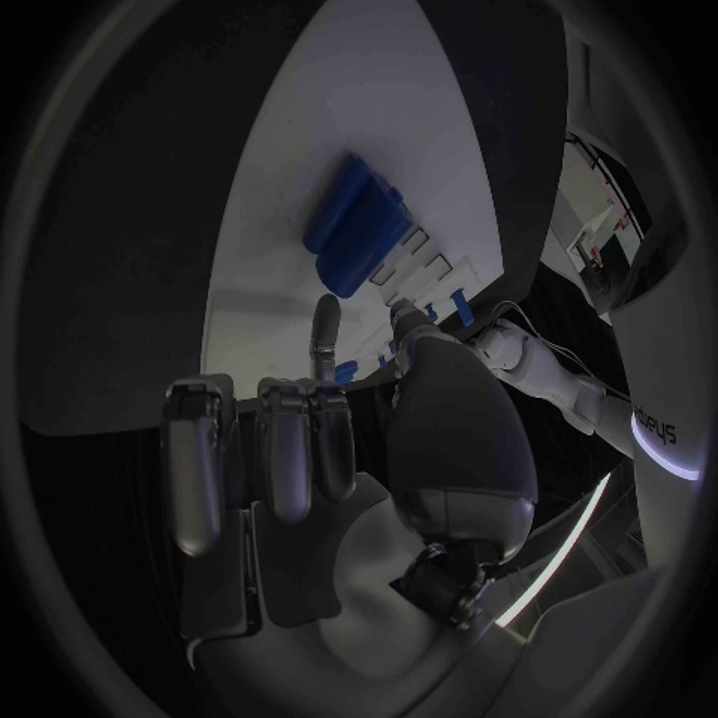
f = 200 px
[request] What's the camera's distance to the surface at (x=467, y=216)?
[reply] 144 mm.
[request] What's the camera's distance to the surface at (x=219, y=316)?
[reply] 131 mm.
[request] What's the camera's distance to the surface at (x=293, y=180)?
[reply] 81 mm.
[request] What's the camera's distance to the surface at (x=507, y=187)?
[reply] 129 mm.
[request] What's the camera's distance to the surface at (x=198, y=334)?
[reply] 137 mm.
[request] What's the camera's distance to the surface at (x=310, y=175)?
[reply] 83 mm.
